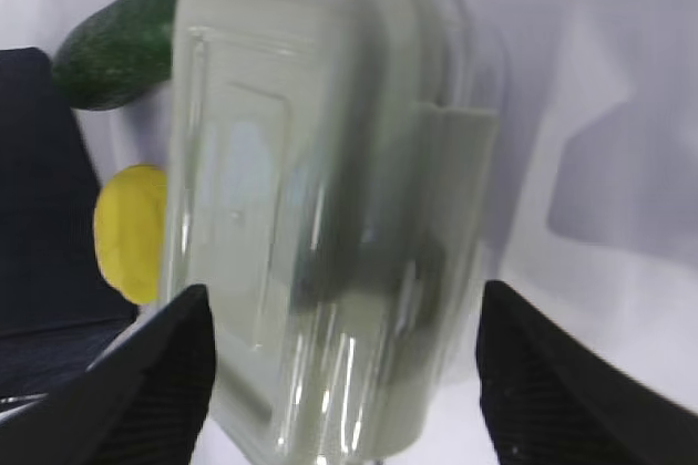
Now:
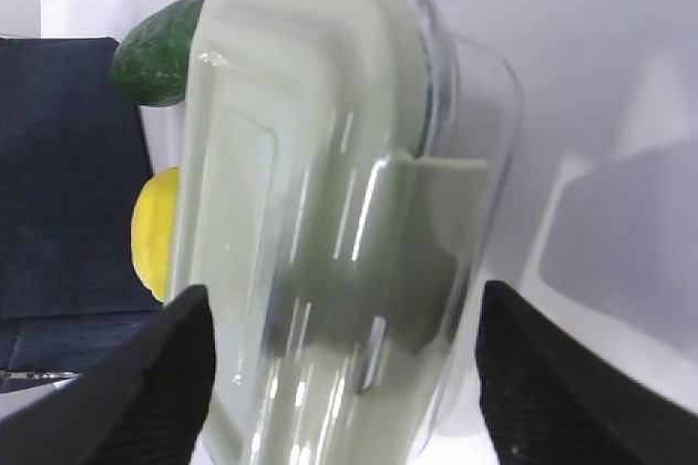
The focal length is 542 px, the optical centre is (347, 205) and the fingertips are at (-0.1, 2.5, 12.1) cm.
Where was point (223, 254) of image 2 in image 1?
[230, 227]
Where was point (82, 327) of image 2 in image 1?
[42, 344]
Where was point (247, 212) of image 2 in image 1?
[258, 180]
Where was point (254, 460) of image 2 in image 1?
[292, 412]
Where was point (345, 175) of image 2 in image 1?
[372, 129]
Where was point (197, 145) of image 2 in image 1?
[191, 123]
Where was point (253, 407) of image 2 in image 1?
[282, 369]
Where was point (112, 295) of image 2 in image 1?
[72, 307]
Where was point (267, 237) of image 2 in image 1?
[286, 200]
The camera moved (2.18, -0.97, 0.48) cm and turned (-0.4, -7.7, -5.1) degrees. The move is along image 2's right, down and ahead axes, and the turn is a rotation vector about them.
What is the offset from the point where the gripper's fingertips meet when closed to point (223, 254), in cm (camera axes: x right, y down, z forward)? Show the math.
In image 1: (230, 227)
Lens distortion: small
Corrected for the turn = (230, 227) rotated by (0.4, 7.7, 5.1) degrees = (303, 216)
Disparity in x = 303 − 223 = 80 px
Pixels from centre = 303 − 347 = -44 px
Depth = (focal length × move right − pixels from centre × move ahead) / disparity = (542 × 2.18 − (-44) × 0.48) / 80 = (1181.56 − (-21.12)) / 80 = 1202.68 / 80 = 15.0 cm
Right of the camera = (x − centre x) × depth / focal length = (223 − 347) × 15.0 / 542 = -3.4 cm
Down from the camera = (y − centre y) × depth / focal length = (254 − 205) × 15.0 / 542 = 1.4 cm
From the fingertips = (right, down, depth) − fingertips = (-3.4, 1.4, 15.0) − (-0.1, 2.5, 12.1) = (-3.3, -1.1, 2.9) cm
Between the fingers? no
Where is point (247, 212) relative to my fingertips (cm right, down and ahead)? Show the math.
In image 1: (258, 180)
Lens distortion: small
Corrected for the turn = (258, 180) rotated by (0.4, 7.7, 5.1) degrees = (334, 172)
Disparity in x = 334 − 247 = 87 px
Pixels from centre = 334 − 347 = -13 px
Depth = (focal length × move right − pixels from centre × move ahead) / disparity = (542 × 2.18 − (-13) × 0.48) / 87 = (1181.56 − (-6.24)) / 87 = 1187.8 / 87 = 13.7 cm
Right of the camera = (x − centre x) × depth / focal length = (247 − 347) × 13.7 / 542 = -2.5 cm
Down from the camera = (y − centre y) × depth / focal length = (212 − 205) × 13.7 / 542 = 0.2 cm
From the fingertips = (right, down, depth) − fingertips = (-2.5, 0.2, 13.7) − (-0.1, 2.5, 12.1) = (-2.4, -2.3, 1.6) cm
Between the fingers? no
